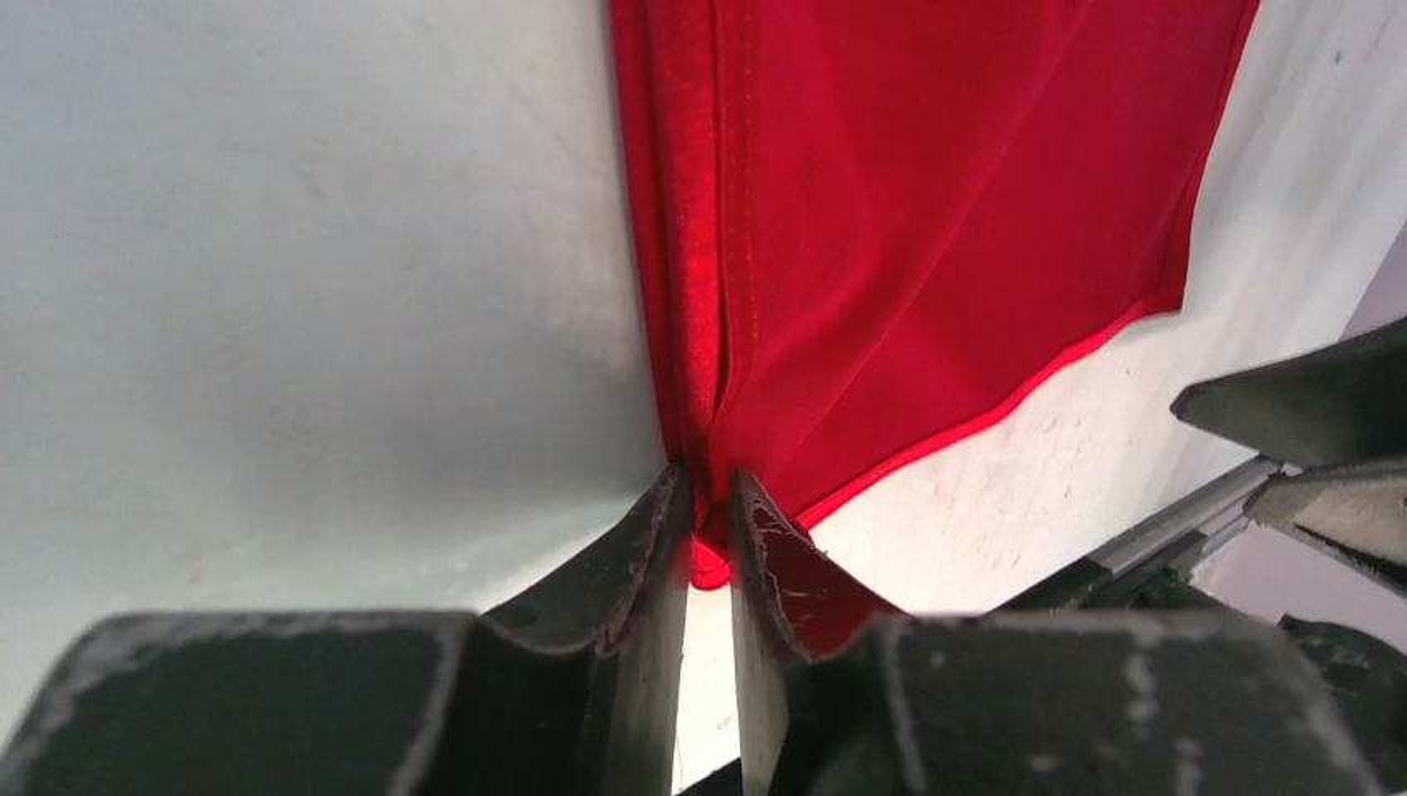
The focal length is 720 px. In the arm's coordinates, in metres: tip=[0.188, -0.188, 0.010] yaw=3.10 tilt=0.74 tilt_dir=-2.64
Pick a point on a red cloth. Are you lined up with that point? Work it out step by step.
Red cloth: at (916, 165)
Going straight down, the gripper lands at: (698, 485)
Offset right in the picture ≈ 0.062 m
Offset up in the picture ≈ 0.057 m
Picture right, in the arm's axes = (cos(yaw), sin(yaw)) = (cos(3.10), sin(3.10)) = (-0.999, 0.042)
Picture up, in the arm's axes = (-sin(yaw), cos(yaw)) = (-0.042, -0.999)
Move = offset right * picture right + offset up * picture up = 0.062 * (-0.999, 0.042) + 0.057 * (-0.042, -0.999) = (-0.064, -0.054) m
New position = tip + move = (0.188, -0.188) + (-0.064, -0.054) = (0.124, -0.242) m
Distance to move = sqrt((-0.064)^2 + (-0.054)^2) = 0.084 m
Lined up (within 0.02 m)? 0.084 >= 0.02, so no
